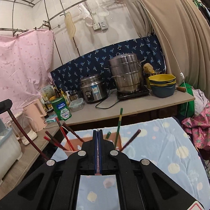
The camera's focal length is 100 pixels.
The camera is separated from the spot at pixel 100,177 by 0.298 meters.
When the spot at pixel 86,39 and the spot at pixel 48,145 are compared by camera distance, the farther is the spot at pixel 86,39.
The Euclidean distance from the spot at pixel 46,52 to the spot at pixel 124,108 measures 1.208 meters.
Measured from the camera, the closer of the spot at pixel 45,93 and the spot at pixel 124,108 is the spot at pixel 124,108.
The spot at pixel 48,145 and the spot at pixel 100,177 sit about 0.589 meters from each other.
